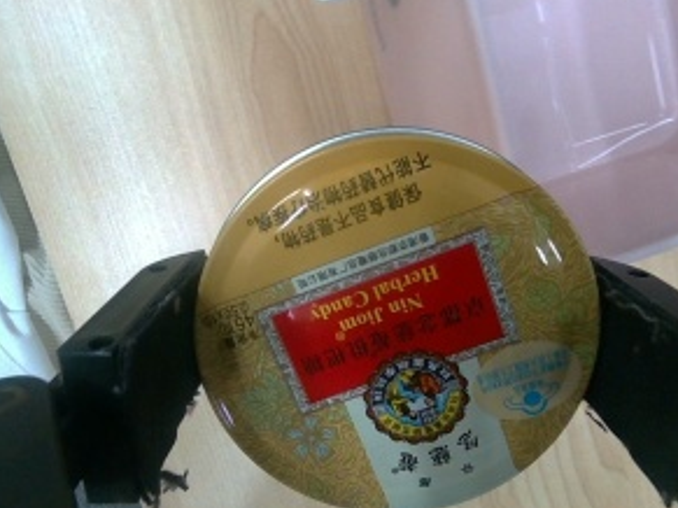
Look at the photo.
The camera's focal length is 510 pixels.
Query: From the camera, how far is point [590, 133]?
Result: 25.0 cm
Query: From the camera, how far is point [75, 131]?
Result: 23.0 cm
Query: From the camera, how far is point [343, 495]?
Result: 8.7 cm
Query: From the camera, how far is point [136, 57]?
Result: 22.8 cm
